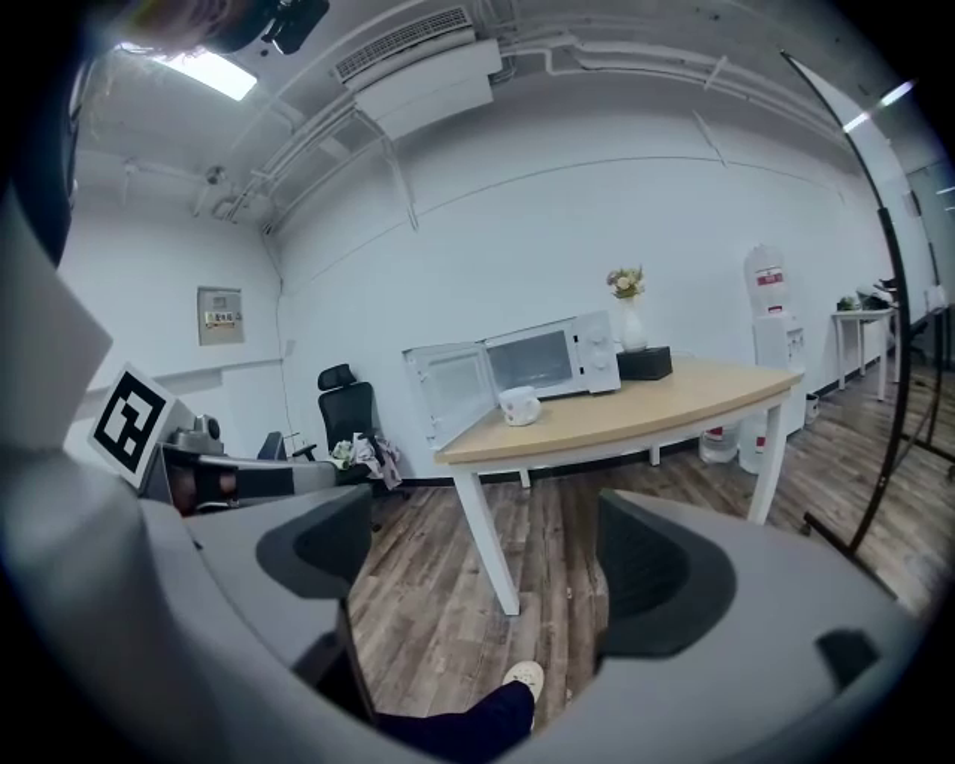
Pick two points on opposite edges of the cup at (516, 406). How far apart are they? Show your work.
True span ≈ 9.7 cm
Edge pixels: (503, 410), (540, 401)
Span in pixels = √((540 - 503)² + (410 - 401)²) = 38 px
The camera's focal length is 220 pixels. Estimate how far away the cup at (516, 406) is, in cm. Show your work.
Distance = focal length · true span / span in pixels = 220 · 9.7 / 38 = 56.2 cm
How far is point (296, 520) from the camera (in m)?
0.045
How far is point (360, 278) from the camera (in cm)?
170.3
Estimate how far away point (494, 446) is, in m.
0.498
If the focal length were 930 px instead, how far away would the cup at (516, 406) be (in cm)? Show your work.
Distance = focal length · true span / span in pixels = 930 · 9.7 / 38 = 237.4 cm
